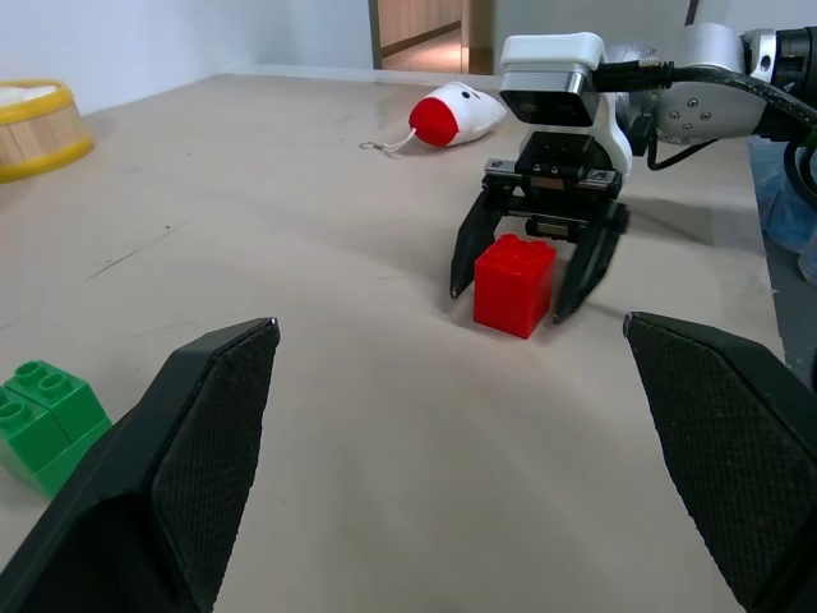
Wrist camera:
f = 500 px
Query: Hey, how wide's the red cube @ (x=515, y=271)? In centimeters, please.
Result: Looks like 4.0 cm.
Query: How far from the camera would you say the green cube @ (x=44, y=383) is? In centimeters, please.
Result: The depth is 19.3 cm.
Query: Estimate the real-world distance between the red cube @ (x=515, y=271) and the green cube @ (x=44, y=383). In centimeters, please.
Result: About 20.4 cm.
